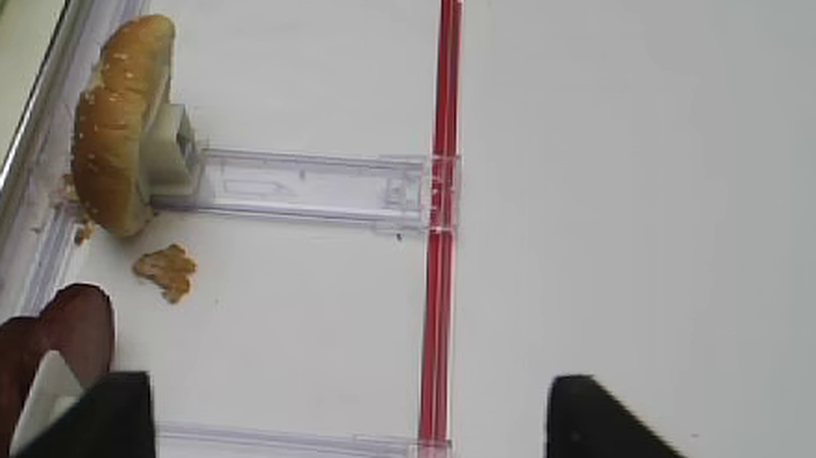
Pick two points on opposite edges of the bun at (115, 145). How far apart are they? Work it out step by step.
Actual size: about 8.1 cm
Endpoints: (103, 226), (134, 21)
Apparent size = sqrt((134 - 103)^2 + (226 - 21)^2) = 207 px
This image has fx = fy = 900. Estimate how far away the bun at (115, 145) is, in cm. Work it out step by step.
Depth = focal length * actual size / apparent size = 900 * 8.1 / 207 = 35.2 cm
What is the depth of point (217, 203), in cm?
39.8
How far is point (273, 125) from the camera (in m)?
0.423
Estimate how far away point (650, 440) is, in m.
0.097
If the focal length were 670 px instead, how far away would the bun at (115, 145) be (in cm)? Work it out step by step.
Depth = focal length * actual size / apparent size = 670 * 8.1 / 207 = 26.2 cm
